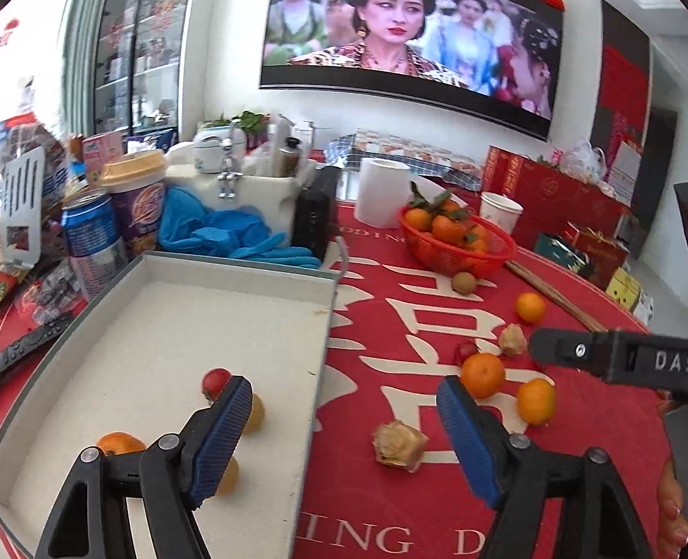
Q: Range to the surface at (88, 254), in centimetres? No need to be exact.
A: 21 centimetres
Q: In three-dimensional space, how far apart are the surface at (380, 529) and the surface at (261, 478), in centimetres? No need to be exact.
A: 7 centimetres
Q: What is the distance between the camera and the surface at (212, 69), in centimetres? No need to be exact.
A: 154 centimetres
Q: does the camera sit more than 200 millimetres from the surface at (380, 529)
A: no
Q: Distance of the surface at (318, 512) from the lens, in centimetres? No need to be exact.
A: 13 centimetres
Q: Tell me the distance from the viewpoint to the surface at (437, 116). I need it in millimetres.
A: 1632 millimetres
